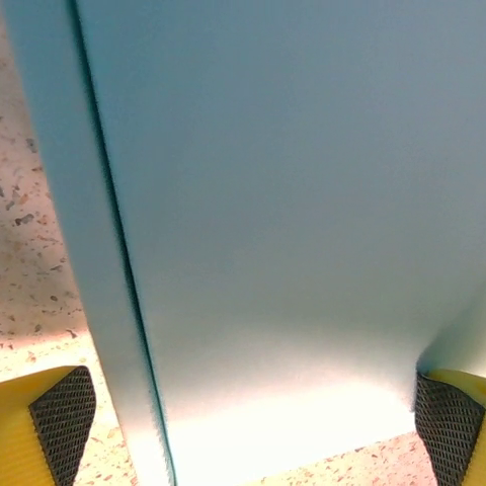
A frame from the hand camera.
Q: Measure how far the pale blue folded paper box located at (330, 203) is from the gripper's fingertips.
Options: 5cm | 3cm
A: 5cm
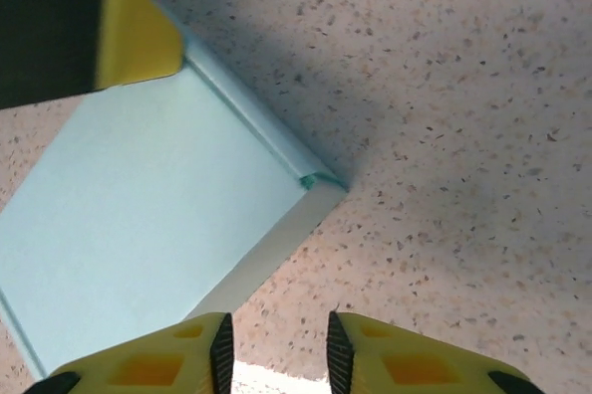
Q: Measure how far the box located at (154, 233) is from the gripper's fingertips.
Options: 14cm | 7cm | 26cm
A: 7cm
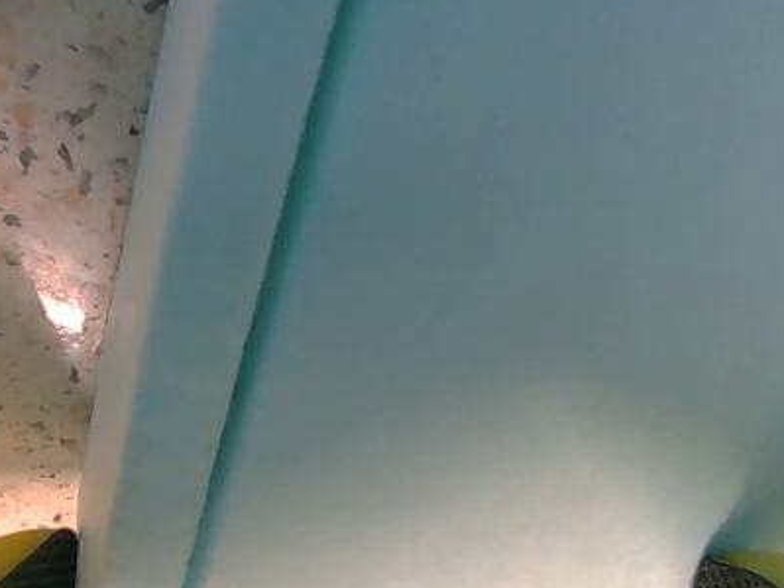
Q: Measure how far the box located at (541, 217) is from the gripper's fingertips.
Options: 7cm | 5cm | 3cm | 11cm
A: 5cm
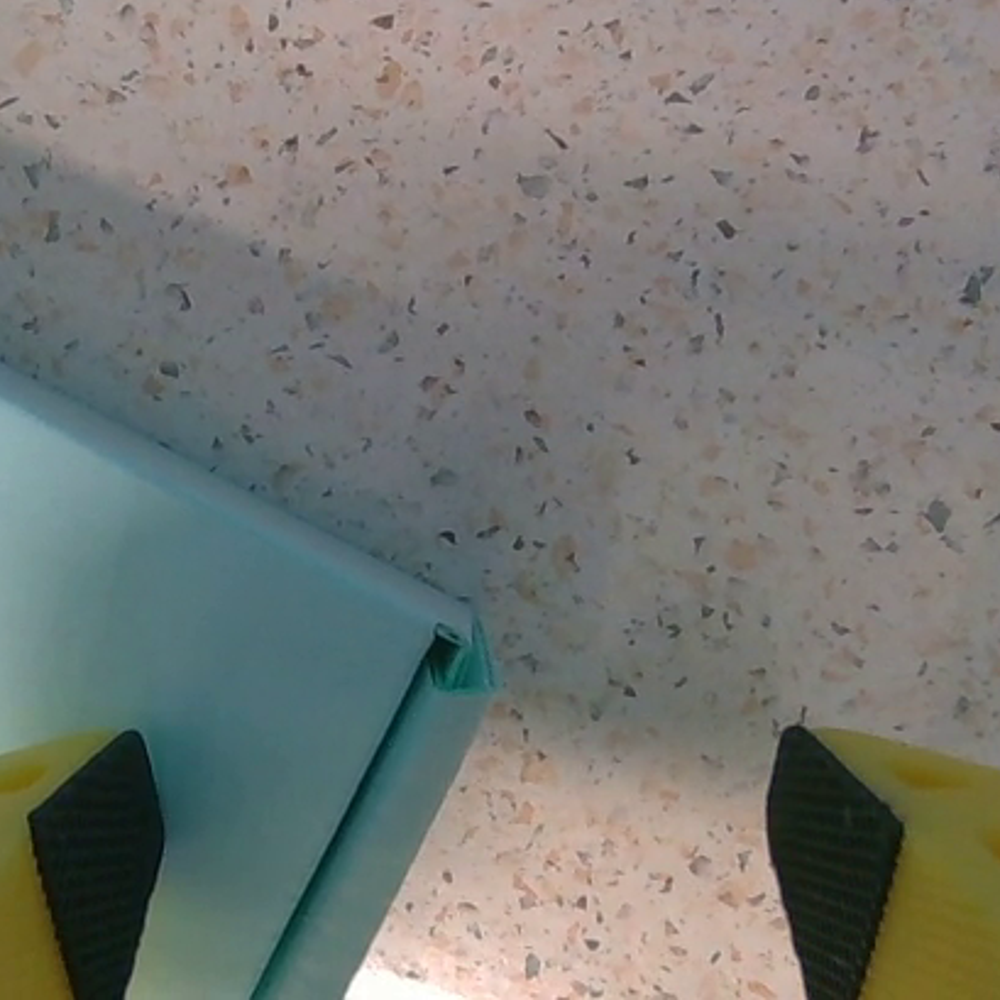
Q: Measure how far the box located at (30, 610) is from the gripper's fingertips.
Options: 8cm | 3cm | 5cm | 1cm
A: 5cm
